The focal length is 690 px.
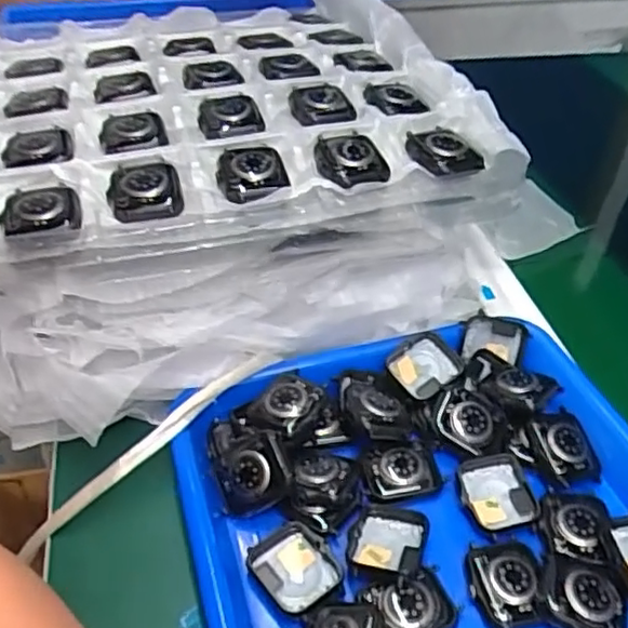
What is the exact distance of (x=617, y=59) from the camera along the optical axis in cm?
95.2

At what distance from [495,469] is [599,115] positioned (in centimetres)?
79.3

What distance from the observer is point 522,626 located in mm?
321

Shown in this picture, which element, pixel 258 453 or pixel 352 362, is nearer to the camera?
pixel 258 453

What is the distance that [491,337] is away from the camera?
1.478ft

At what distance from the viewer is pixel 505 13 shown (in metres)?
1.552

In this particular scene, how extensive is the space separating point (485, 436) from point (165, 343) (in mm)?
191

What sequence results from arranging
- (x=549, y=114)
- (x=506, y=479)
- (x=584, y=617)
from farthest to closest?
(x=549, y=114) → (x=506, y=479) → (x=584, y=617)

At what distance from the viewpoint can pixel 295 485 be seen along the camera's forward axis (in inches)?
14.26

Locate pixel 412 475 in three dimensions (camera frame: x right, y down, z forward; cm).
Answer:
(5.5, 9.0, 38.1)

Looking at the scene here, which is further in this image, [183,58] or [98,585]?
[183,58]

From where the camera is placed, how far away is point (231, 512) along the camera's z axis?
37.0cm

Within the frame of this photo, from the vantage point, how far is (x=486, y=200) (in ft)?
1.328

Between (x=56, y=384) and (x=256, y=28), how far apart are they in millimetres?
347

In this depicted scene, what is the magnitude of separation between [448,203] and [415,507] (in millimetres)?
174

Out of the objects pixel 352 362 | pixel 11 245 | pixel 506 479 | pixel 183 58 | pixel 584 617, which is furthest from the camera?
pixel 183 58

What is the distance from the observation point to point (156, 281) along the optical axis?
0.374 meters

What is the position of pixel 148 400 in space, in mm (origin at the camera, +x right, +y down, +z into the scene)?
(-101, 53, 420)

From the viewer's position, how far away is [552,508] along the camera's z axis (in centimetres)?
36.6

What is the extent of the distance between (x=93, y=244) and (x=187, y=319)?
2.98 inches

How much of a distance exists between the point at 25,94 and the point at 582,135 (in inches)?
32.66

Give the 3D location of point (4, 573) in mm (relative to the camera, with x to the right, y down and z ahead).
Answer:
(-134, 113, 300)

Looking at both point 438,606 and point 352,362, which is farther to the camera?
point 352,362
